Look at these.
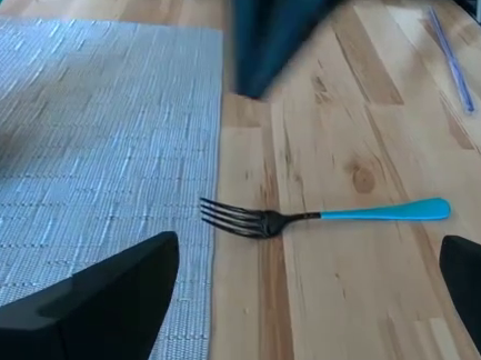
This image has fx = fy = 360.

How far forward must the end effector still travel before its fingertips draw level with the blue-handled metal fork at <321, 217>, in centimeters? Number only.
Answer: 12.5
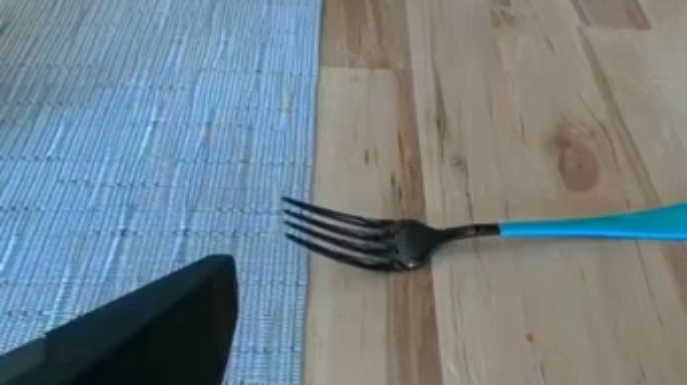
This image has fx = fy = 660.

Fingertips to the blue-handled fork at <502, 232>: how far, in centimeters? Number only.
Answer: 13.3
